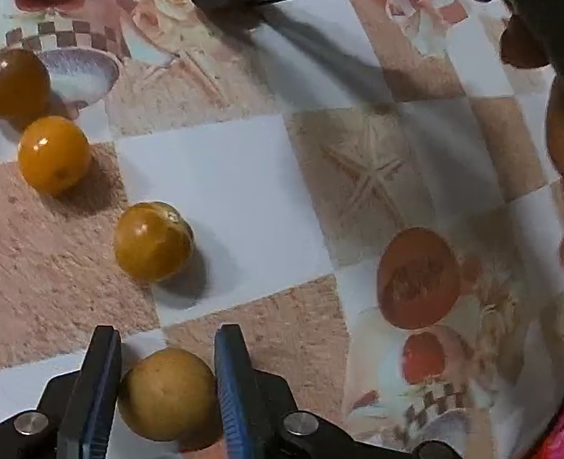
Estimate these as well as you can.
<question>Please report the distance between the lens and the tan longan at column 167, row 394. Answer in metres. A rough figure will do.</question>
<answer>The tan longan at column 167, row 394 sits about 0.11 metres away.</answer>
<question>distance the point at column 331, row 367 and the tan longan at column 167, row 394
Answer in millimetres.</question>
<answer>I'd say 66 millimetres.</answer>
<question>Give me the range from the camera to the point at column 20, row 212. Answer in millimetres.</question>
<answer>Roughly 116 millimetres.</answer>
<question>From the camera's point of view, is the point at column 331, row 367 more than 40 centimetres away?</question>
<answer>No.</answer>
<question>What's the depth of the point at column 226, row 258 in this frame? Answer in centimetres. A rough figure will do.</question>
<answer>14 centimetres from the camera.</answer>
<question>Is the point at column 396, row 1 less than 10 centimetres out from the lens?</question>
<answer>No.</answer>
